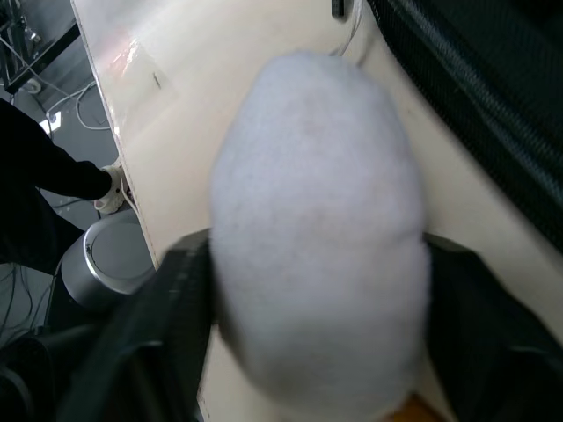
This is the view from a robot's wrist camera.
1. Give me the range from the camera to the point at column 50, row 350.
251 mm.
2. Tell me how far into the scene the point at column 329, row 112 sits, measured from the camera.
74 mm.
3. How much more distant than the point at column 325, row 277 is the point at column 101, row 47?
158 mm.
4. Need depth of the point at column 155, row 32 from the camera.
207 mm.
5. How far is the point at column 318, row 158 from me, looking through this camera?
70 mm.
